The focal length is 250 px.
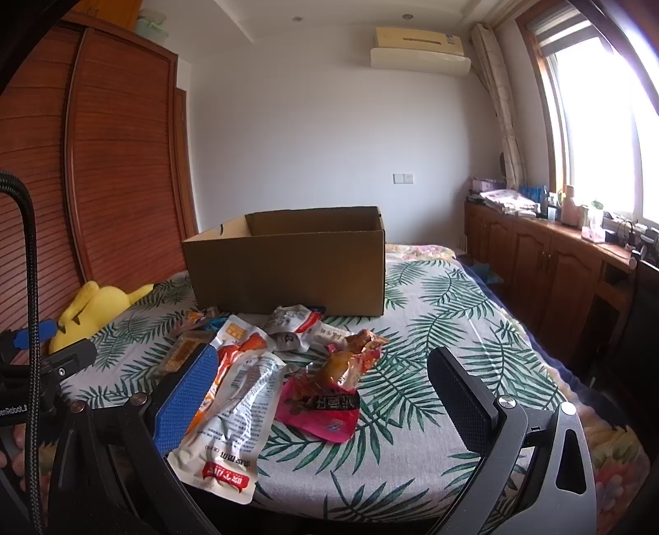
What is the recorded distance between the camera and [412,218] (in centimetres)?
206.7

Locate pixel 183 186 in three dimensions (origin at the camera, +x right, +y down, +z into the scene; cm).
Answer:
(-78.3, -48.6, 121.6)

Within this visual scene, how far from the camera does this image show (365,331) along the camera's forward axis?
262mm

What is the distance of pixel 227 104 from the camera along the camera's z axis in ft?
5.92

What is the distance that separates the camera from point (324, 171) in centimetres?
199.3

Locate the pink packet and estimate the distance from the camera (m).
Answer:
(325,408), 0.195 m

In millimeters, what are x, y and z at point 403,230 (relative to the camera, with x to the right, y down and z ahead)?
(703, -369, 2115)

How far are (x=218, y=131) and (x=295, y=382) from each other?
236.4 centimetres

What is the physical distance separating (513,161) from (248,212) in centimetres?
227.6

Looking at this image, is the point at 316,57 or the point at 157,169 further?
the point at 316,57

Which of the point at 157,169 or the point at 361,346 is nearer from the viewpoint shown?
the point at 361,346

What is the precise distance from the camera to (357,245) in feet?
0.99

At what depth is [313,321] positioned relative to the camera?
0.31 metres

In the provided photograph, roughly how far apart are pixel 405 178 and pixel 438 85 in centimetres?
96.3

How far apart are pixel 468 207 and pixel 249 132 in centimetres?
199.8

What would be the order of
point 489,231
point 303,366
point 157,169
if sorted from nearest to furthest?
point 303,366
point 157,169
point 489,231

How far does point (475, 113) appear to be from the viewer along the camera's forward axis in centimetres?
162.5

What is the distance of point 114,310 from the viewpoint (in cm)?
56.9

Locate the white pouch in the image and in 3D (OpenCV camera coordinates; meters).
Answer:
[235, 416], at (-0.072, 0.120, 0.178)
